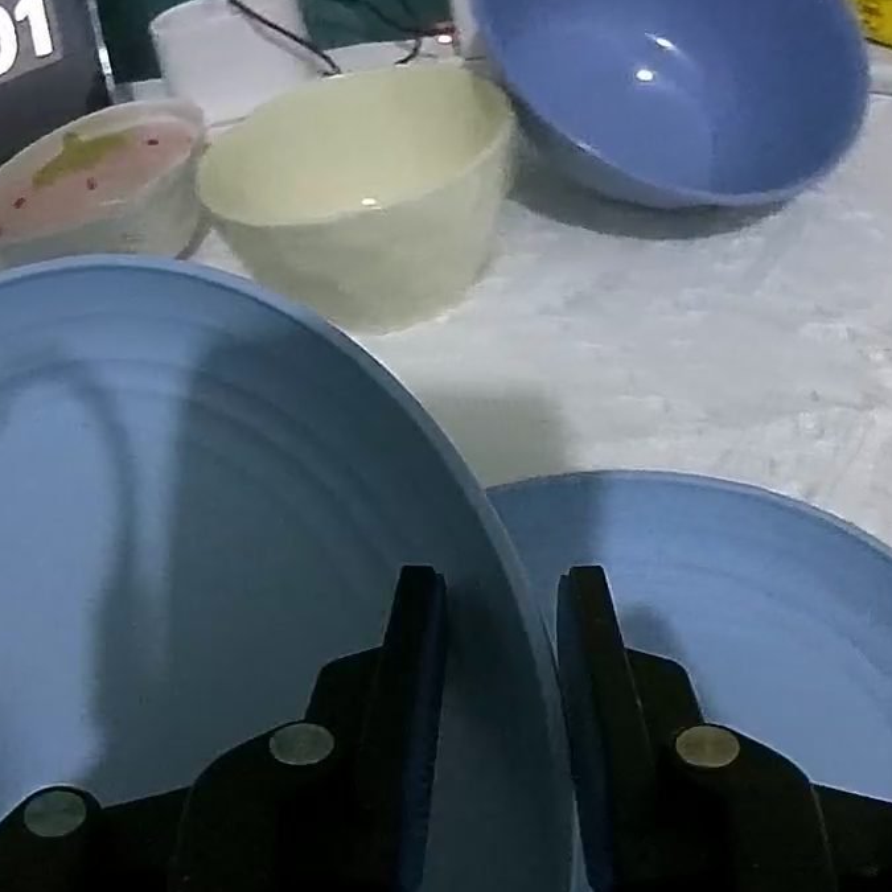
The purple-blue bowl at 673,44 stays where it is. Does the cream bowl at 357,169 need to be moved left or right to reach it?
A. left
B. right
B. right
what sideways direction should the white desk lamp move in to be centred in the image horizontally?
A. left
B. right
B. right
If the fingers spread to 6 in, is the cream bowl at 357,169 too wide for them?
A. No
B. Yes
A. No
